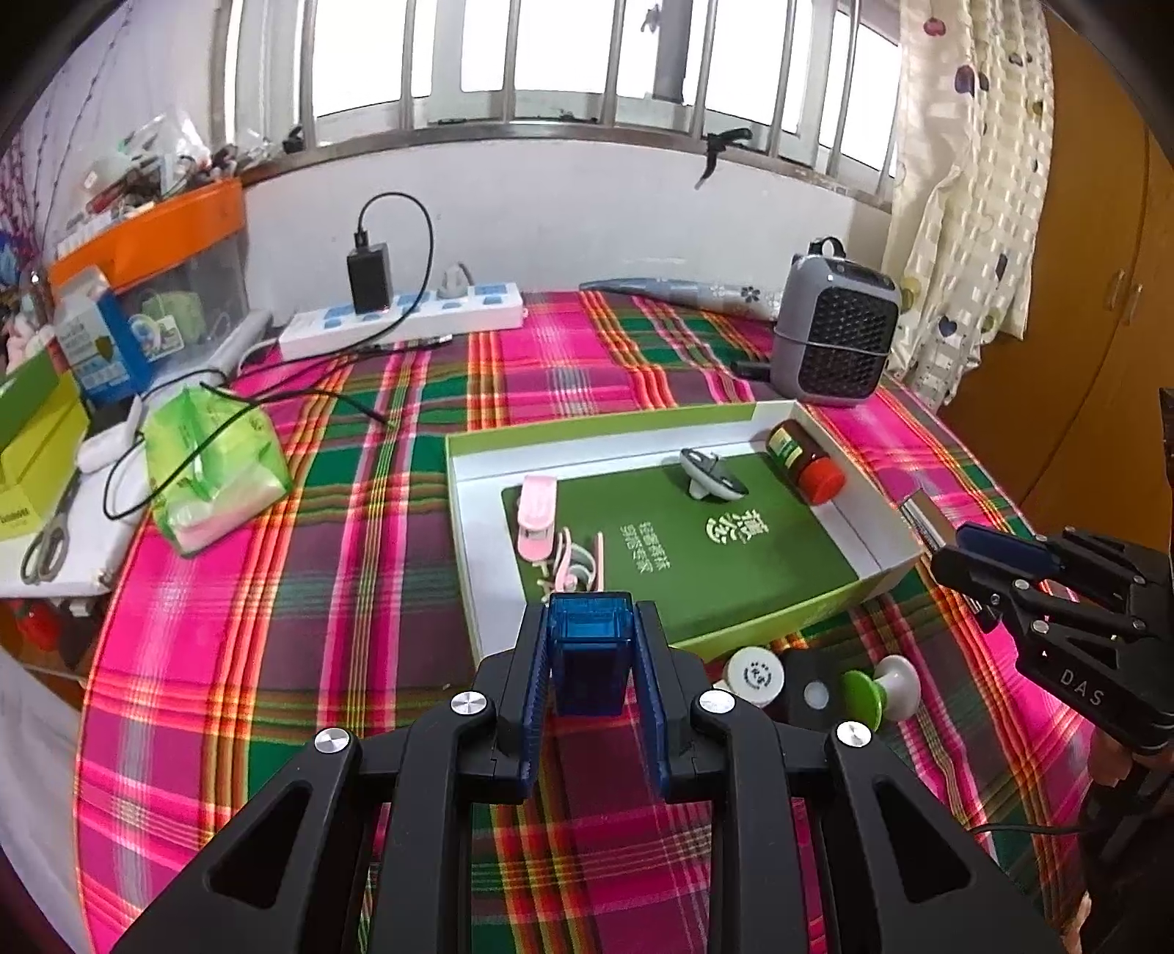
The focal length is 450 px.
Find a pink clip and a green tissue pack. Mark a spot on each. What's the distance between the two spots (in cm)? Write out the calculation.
Pink clip: at (536, 505), depth: about 21.9 cm
Green tissue pack: at (238, 475), depth: about 20.6 cm
Gap across the image: about 17.8 cm
Depth gap = 21.9 - 20.6 = 1.3 cm
Distance = sqrt(gap across the image^2 + depth gap^2) = sqrt(17.8^2 + 1.3^2) = 17.8 cm
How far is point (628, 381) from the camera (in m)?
0.347
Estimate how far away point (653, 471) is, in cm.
27.7
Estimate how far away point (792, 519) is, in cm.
25.8
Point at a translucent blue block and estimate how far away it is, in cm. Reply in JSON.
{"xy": [588, 627], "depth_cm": 10.8}
